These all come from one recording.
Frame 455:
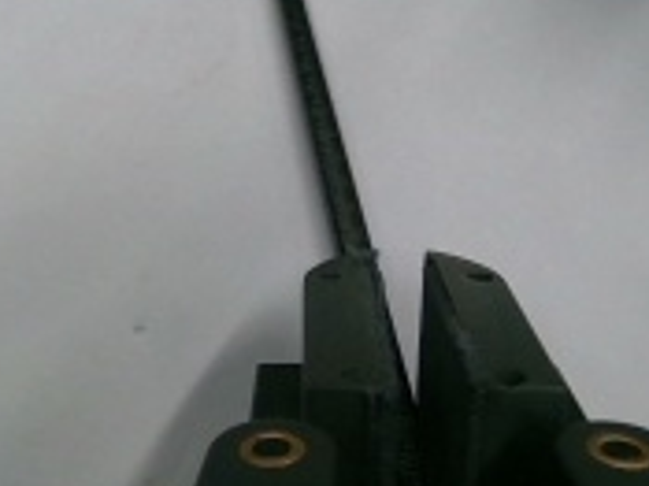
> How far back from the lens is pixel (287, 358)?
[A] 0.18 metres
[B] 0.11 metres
B
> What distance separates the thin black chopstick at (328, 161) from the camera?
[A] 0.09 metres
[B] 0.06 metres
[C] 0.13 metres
C
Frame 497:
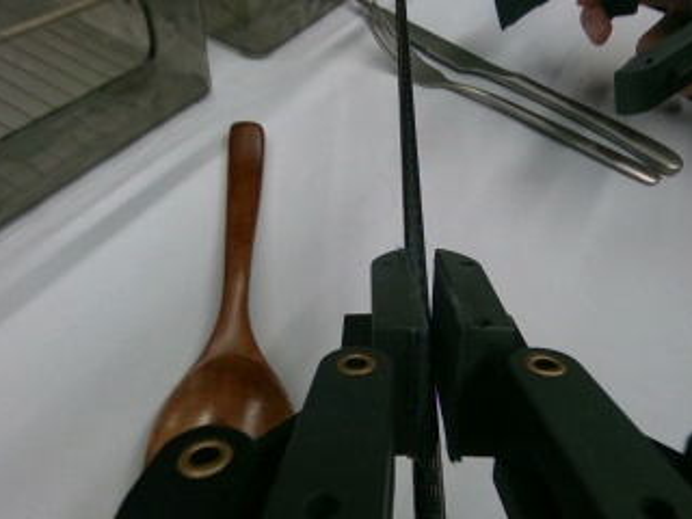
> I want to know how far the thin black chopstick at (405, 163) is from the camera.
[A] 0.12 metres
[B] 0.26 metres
A
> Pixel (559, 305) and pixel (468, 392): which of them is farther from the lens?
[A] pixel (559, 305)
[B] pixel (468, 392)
A
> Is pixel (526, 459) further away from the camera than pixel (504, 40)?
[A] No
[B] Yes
A
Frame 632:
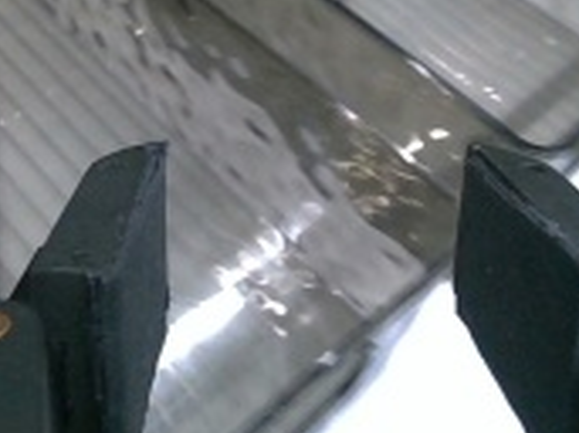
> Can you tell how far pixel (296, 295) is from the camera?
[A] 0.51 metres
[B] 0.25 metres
B
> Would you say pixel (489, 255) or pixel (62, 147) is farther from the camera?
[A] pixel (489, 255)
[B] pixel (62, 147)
B
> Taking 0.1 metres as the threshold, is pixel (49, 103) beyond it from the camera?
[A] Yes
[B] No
A
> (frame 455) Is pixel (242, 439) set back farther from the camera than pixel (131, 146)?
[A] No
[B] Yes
A
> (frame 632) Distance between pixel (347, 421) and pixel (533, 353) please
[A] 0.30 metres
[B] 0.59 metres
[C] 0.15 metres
C
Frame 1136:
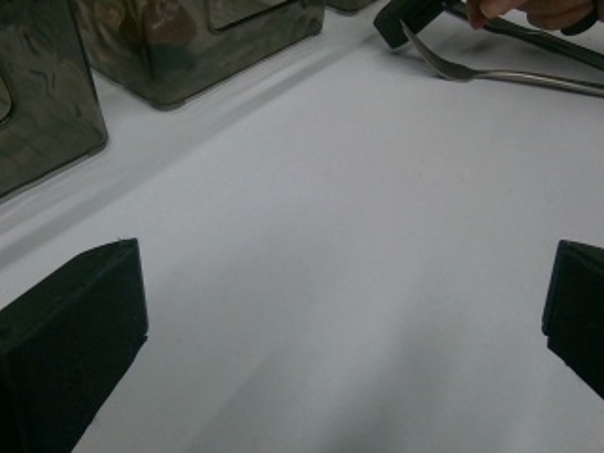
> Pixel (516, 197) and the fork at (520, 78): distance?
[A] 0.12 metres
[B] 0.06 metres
A
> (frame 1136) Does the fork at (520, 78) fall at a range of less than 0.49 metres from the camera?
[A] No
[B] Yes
B
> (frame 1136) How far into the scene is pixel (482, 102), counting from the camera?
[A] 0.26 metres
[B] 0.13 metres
A
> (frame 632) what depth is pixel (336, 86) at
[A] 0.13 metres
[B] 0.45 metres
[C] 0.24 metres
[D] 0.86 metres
C
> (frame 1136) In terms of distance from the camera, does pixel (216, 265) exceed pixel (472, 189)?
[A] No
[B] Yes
A
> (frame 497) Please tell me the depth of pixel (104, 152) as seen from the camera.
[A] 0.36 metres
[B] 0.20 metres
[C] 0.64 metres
B
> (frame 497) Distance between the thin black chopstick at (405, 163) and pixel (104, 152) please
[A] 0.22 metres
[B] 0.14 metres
B
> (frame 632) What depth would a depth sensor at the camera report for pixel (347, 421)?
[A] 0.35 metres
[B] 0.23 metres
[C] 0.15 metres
B
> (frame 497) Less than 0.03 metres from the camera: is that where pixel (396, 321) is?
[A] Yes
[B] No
B
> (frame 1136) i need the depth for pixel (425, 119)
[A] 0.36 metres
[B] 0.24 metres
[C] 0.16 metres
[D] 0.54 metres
B
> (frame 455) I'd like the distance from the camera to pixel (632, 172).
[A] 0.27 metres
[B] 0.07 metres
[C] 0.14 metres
C
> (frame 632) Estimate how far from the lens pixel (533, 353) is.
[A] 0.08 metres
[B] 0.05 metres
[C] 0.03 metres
A
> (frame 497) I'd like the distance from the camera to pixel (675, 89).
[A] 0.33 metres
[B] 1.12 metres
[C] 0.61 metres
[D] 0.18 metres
D
